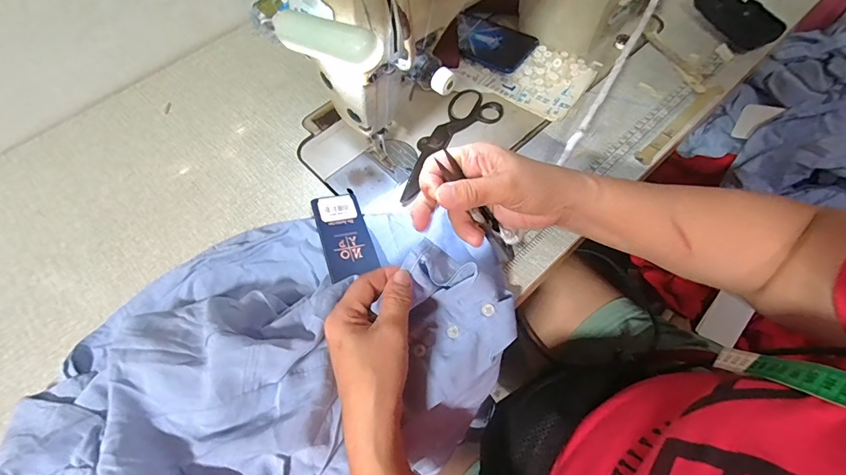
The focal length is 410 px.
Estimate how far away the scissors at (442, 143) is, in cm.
45.0
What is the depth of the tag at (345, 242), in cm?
39.6
